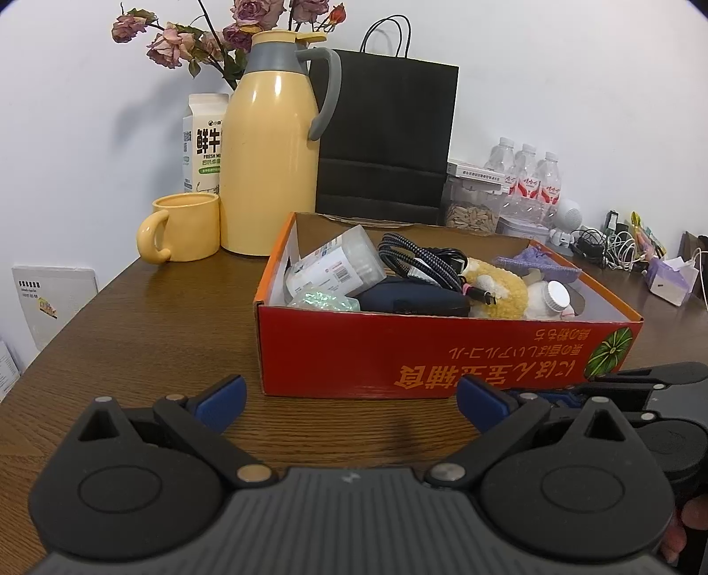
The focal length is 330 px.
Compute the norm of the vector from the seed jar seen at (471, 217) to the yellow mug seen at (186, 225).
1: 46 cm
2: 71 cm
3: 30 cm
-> 1
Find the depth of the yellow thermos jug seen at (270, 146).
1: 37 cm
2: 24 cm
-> 1
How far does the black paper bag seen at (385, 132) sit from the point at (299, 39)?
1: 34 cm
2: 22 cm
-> 2
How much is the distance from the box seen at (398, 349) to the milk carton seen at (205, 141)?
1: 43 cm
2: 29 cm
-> 1
